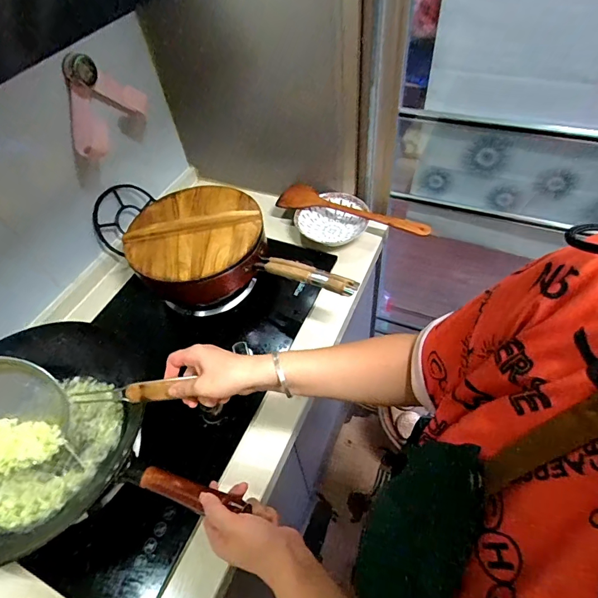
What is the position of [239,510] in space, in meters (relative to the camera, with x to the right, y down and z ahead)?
(-0.067, 0.237, 0.448)

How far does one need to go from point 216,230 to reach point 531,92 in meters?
0.645

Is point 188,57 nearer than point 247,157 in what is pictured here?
Yes

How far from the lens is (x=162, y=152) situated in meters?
1.053

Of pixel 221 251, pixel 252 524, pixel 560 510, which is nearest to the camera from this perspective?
pixel 560 510

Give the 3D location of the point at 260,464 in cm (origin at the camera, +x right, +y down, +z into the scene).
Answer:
(-6.4, 27.8, 67.2)

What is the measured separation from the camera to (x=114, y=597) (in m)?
0.566

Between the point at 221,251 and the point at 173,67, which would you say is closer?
the point at 221,251

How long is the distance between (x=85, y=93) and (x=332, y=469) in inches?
51.32

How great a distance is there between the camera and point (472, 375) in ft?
1.072

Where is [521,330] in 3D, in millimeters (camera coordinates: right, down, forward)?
(151, 21, 271)

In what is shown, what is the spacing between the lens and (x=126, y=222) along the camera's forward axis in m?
0.961

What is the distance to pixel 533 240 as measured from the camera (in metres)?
0.936

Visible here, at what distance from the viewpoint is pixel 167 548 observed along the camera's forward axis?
1.963 feet

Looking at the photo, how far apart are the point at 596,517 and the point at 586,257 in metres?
0.144

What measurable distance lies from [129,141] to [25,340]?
1.697ft

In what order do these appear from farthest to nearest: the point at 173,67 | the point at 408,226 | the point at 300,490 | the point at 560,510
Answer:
the point at 300,490 → the point at 173,67 → the point at 408,226 → the point at 560,510

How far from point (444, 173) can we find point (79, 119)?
798mm

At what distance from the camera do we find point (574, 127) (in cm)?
74.8

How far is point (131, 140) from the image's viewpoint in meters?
0.956

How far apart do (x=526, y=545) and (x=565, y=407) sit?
89mm

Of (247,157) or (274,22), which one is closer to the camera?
(274,22)

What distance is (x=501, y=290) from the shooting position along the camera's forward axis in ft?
1.054
